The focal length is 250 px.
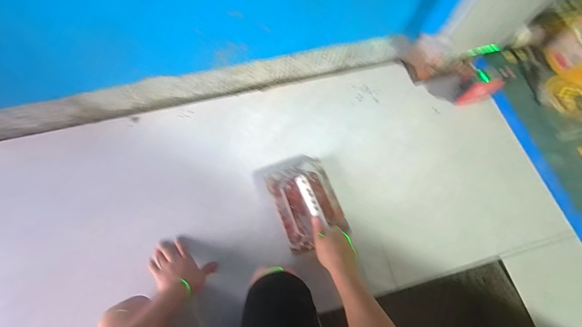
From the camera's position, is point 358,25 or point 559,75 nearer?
point 358,25

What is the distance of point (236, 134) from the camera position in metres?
0.790

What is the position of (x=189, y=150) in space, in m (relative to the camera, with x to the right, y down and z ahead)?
(-0.306, -0.038, 0.756)

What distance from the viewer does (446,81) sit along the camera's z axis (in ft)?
2.591

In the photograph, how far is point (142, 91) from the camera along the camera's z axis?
2.280 feet

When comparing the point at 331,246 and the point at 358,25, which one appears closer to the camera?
the point at 331,246

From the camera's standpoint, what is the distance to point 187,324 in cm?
71.9

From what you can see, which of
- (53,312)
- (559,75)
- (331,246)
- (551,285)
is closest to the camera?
(331,246)

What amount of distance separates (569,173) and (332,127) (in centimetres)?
68.1

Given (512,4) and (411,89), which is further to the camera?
(411,89)

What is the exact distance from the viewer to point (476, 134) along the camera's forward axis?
742 millimetres

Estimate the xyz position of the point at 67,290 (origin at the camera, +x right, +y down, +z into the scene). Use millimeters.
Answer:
(-539, 306, 606)

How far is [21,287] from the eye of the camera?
0.600m

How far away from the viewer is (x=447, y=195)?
713mm

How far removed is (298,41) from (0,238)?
0.928 meters

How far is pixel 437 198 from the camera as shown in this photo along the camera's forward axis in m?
0.721

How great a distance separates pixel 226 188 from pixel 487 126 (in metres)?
0.814

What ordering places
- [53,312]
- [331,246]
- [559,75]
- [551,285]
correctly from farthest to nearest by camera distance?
[559,75] > [551,285] > [53,312] > [331,246]

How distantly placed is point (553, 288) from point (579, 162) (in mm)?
360

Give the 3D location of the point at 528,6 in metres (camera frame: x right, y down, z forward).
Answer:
(0.573, -0.381, 0.608)

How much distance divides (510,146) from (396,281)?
1.664 feet

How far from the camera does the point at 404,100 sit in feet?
2.607

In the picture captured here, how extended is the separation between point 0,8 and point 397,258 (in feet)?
3.069
